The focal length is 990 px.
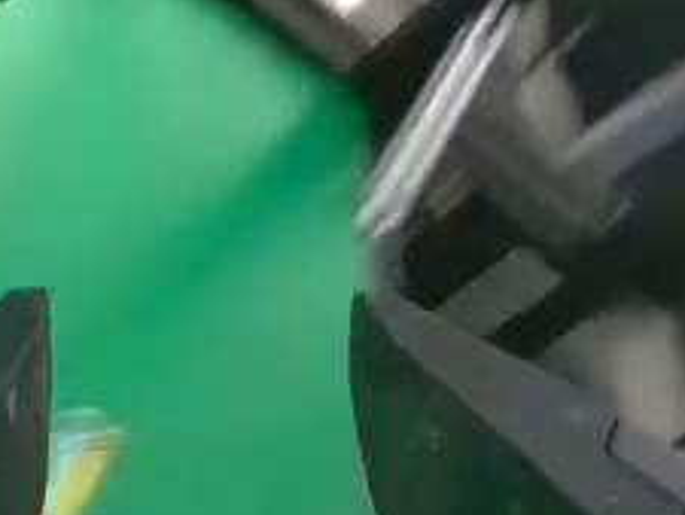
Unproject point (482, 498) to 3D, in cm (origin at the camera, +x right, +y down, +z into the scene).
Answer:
(1.0, 1.8, 8.2)

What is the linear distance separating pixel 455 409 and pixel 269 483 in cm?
32.0

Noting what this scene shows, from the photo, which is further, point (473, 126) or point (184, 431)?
point (473, 126)

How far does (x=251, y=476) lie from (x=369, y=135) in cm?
29.4

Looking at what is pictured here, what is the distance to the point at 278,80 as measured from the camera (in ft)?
1.925

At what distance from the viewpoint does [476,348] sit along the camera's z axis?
0.096 meters

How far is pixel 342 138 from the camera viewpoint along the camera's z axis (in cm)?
60.3

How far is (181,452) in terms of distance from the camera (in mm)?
366

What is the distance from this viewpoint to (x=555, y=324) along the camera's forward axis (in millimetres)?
755

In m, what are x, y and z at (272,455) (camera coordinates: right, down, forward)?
(-0.029, 0.078, 0.403)

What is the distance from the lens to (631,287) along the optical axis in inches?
29.51

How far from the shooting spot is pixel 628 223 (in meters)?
0.768

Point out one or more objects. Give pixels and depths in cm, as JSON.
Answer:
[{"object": "blurred crayon", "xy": [80, 492], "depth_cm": 32.2}]

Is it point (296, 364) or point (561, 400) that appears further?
point (296, 364)

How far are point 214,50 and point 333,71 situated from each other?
111 millimetres

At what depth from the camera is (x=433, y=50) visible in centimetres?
61.5

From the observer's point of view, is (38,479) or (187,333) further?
(187,333)

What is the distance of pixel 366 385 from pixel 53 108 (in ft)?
1.150
